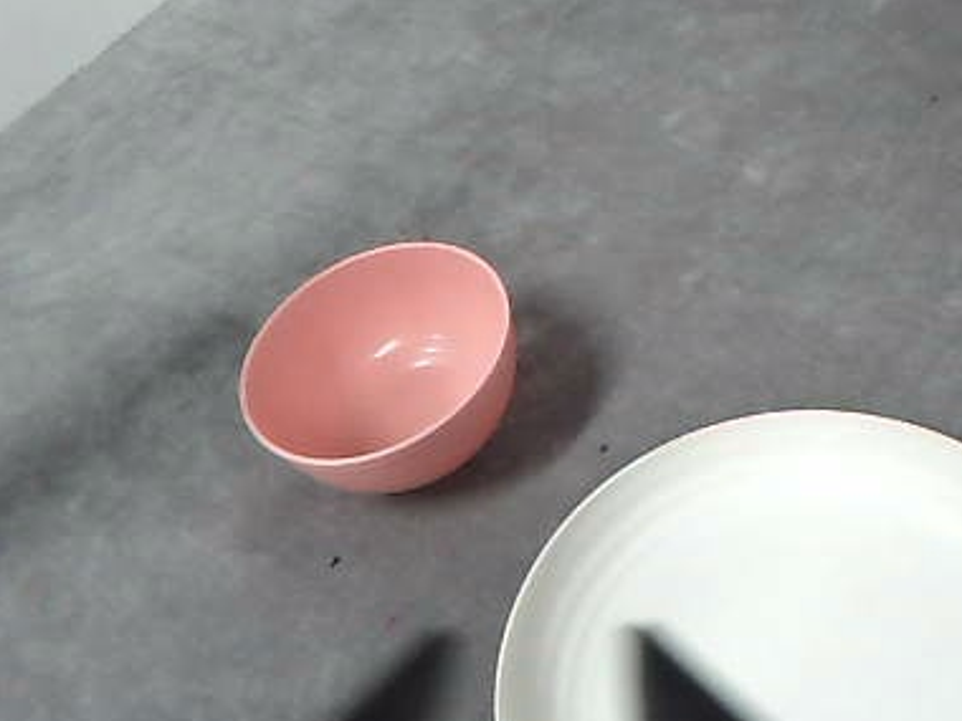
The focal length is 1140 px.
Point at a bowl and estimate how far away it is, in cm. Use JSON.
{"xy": [381, 368], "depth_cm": 53.0}
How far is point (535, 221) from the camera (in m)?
0.580
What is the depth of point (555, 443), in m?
0.487
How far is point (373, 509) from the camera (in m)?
0.494
